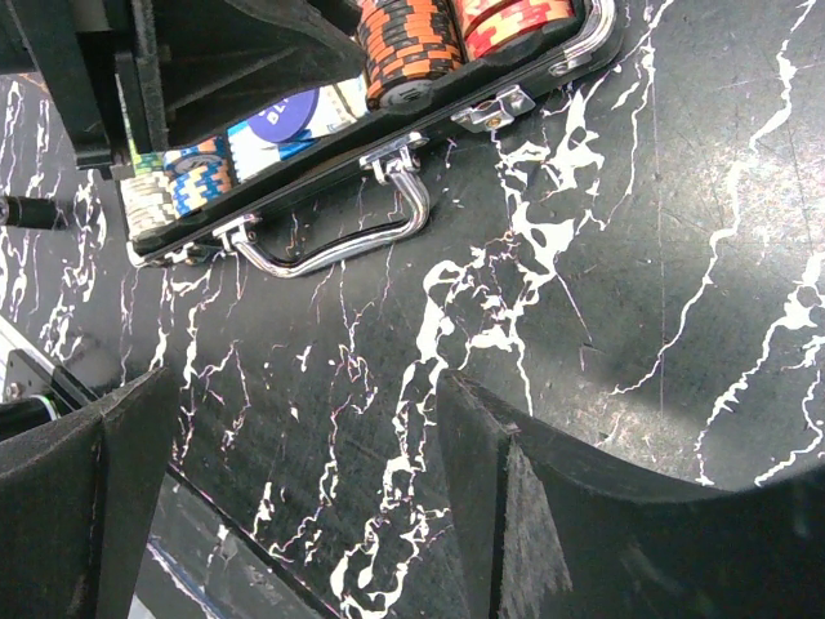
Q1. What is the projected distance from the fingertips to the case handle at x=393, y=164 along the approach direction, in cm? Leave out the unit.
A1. 12.7

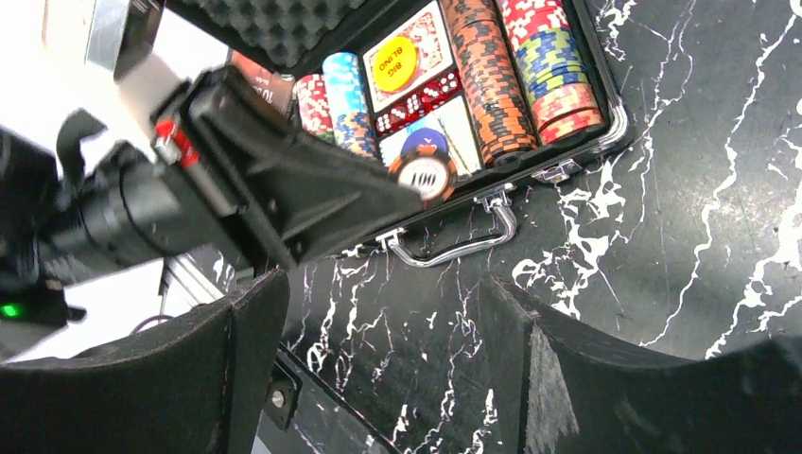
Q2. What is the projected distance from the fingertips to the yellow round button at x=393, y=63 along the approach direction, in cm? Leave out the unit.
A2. 26.8

